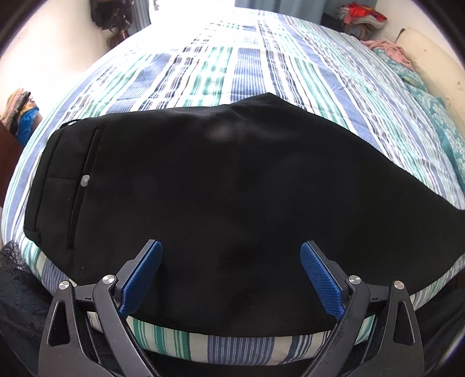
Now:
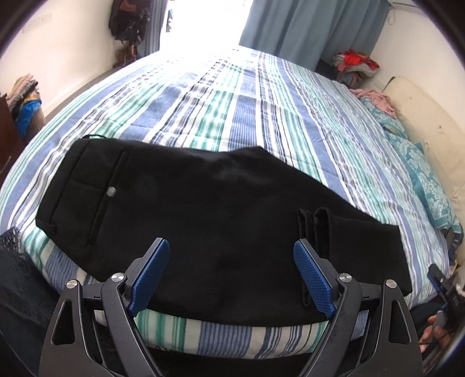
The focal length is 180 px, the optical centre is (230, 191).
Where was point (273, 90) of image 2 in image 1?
[279, 41]
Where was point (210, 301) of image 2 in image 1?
[216, 310]
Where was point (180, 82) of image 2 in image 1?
[171, 47]
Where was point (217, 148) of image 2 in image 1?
[217, 103]
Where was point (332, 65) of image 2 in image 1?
[338, 18]
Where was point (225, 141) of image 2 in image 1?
[227, 95]
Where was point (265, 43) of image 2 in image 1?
[262, 4]
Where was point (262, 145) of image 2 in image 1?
[273, 92]
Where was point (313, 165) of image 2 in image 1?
[338, 115]
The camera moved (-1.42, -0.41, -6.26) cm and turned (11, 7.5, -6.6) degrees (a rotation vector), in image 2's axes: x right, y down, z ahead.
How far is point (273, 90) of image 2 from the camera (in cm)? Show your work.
In image 1: (279, 41)
Lens distortion: too large to triangulate
Depth ≈ 58.8 cm
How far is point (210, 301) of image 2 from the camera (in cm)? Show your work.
In image 1: (216, 310)
Lens distortion: too large to triangulate
Depth ≈ 15.0 cm
